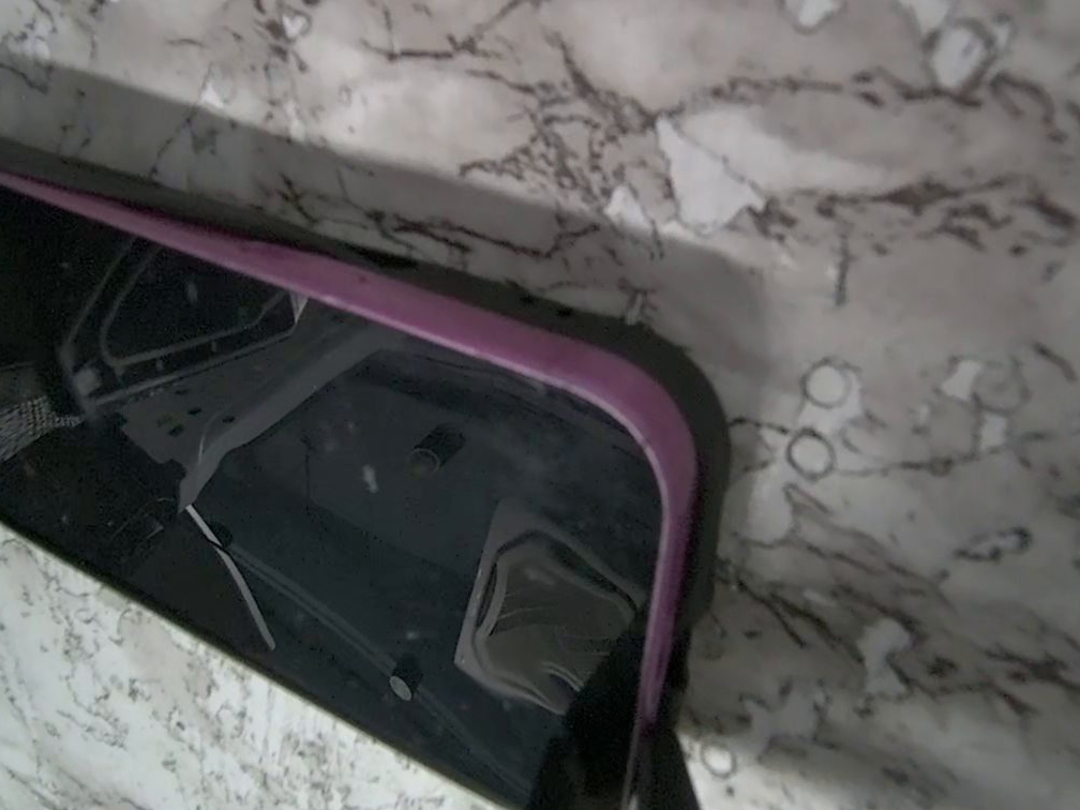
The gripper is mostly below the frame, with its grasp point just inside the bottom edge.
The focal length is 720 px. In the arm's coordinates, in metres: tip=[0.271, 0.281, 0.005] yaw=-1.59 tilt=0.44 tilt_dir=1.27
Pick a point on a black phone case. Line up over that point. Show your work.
Black phone case: at (711, 456)
Going straight down, the gripper lands at: (638, 708)
Gap right in the picture ≈ 0.010 m
Gap up in the picture ≈ 0.041 m
Picture right, in the arm's axes = (cos(yaw), sin(yaw)) = (cos(-1.59), sin(-1.59)) = (-0.019, -1.000)
Picture up, in the arm's axes = (-sin(yaw), cos(yaw)) = (1.000, -0.019)
Move = gap right × picture right + gap up × picture up = 0.010 × (-0.019, -1.000) + 0.041 × (1.000, -0.019) = (0.041, -0.011) m
New position = tip + move = (0.271, 0.281) + (0.041, -0.011) = (0.312, 0.270) m
Length of the move = √(0.041² + (-0.011)²) = 0.042 m
Lined up to begin with (within 0.02 m)? 0.042 ≥ 0.02, so no
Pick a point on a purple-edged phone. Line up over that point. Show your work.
Purple-edged phone: at (304, 456)
Going straight down, the gripper lands at: (638, 708)
Gap right in the picture ≈ -0.052 m
Gap up in the picture ≈ 0.030 m
Picture right, in the arm's axes = (cos(yaw), sin(yaw)) = (cos(-1.59), sin(-1.59)) = (-0.019, -1.000)
Picture up, in the arm's axes = (-sin(yaw), cos(yaw)) = (1.000, -0.019)
Move = gap right × picture right + gap up × picture up = -0.052 × (-0.019, -1.000) + 0.030 × (1.000, -0.019) = (0.031, 0.051) m
New position = tip + move = (0.271, 0.281) + (0.031, 0.051) = (0.302, 0.332) m
Length of the move = √(0.031² + 0.051²) = 0.060 m
Lined up to begin with (within 0.02 m)? 0.060 ≥ 0.02, so no
